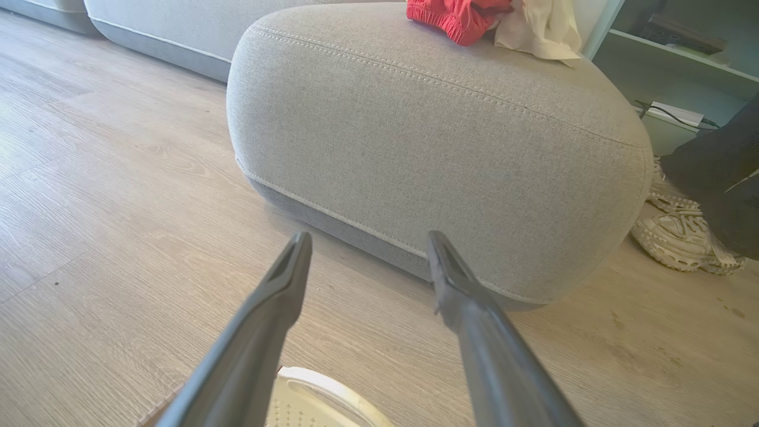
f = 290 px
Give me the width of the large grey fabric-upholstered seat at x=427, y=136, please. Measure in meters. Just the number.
0.315
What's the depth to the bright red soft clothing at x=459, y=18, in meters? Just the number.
0.319
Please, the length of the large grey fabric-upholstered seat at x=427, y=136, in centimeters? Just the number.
53.9
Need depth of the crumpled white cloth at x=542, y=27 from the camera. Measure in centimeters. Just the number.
33.5
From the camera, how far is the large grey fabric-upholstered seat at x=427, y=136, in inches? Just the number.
12.7
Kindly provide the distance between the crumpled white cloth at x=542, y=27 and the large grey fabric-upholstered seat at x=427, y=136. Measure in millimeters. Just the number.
196
